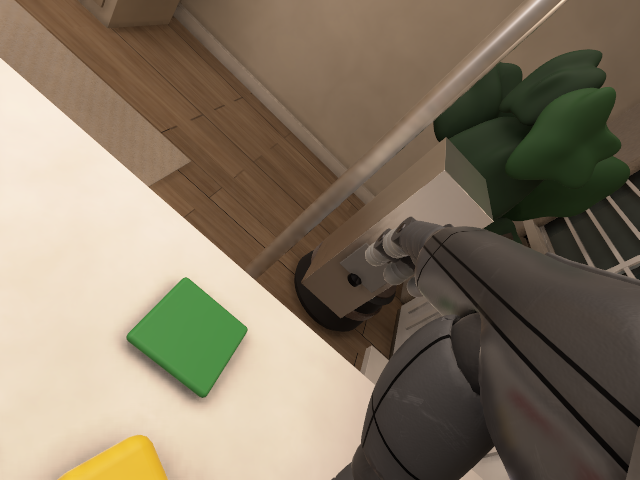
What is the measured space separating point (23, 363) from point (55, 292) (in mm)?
89

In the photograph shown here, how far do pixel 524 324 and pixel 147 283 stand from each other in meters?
0.560

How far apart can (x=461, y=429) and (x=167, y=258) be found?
58.0cm

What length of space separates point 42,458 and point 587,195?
170.8 cm

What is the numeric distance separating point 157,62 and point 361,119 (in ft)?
4.464

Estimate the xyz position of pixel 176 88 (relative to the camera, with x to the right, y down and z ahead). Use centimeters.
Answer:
(-84.9, -89.6, 220.7)

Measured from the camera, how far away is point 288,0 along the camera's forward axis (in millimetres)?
2425

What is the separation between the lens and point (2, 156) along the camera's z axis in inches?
19.94

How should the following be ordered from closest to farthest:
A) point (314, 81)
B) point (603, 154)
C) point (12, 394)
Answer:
point (12, 394) < point (603, 154) < point (314, 81)

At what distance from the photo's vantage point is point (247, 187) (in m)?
2.126

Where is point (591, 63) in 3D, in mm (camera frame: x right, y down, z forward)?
(812, -528, 1117)

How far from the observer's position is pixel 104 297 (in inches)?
19.34

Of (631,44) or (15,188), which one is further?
(631,44)

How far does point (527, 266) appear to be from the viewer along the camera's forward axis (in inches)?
2.93

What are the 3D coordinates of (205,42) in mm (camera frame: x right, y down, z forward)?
(-823, -1420, 2683)

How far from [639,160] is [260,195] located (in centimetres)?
185.2

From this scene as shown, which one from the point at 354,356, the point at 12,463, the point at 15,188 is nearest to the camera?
the point at 12,463

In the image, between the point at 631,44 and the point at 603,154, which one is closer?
the point at 603,154

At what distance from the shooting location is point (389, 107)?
258.3 centimetres

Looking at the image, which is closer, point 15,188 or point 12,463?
point 12,463

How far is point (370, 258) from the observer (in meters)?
0.185

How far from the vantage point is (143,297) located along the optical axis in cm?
52.6

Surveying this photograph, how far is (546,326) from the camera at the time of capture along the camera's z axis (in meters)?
0.058
